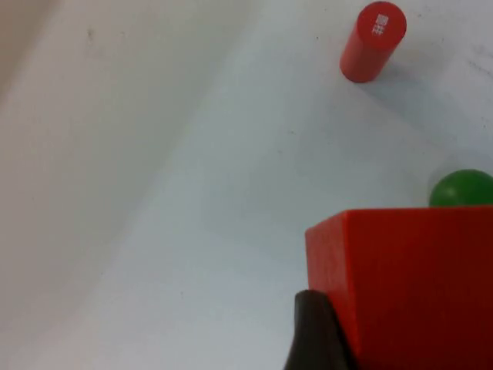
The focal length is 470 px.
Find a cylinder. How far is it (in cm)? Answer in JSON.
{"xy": [373, 43], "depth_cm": 27.0}
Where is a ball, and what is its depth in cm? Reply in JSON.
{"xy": [463, 190], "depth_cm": 27.9}
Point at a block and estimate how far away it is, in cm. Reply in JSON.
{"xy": [415, 286], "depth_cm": 9.5}
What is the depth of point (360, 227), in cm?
9.8
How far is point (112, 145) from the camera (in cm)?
33.3
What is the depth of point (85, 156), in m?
0.334
